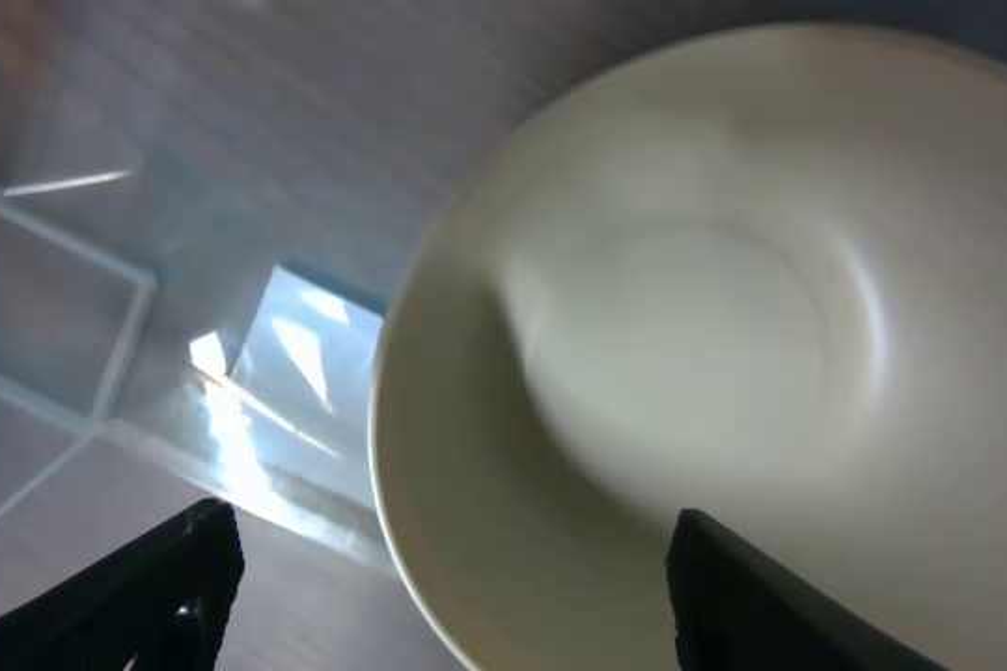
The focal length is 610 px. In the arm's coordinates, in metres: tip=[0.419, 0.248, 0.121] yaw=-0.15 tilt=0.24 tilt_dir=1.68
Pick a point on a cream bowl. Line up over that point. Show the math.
Cream bowl: pixel (713, 355)
Going straight down, the gripper lands at: (464, 402)
Offset right in the picture ≈ 0.075 m
Offset up in the picture ≈ 0.009 m
Picture right, in the arm's axes = (cos(yaw), sin(yaw)) = (cos(-0.15), sin(-0.15)) = (0.989, -0.149)
Picture up, in the arm's axes = (-sin(yaw), cos(yaw)) = (0.149, 0.989)
Move = offset right × picture right + offset up × picture up = 0.075 × (0.989, -0.149) + 0.009 × (0.149, 0.989) = (0.076, -0.002) m
Goal = tip + move = (0.419, 0.248) + (0.076, -0.002) = (0.495, 0.246) m
Length of the move = √(0.076² + (-0.002)²) = 0.076 m
Lined up to begin with (within 0.02 m)? 0.076 ≥ 0.02, so no
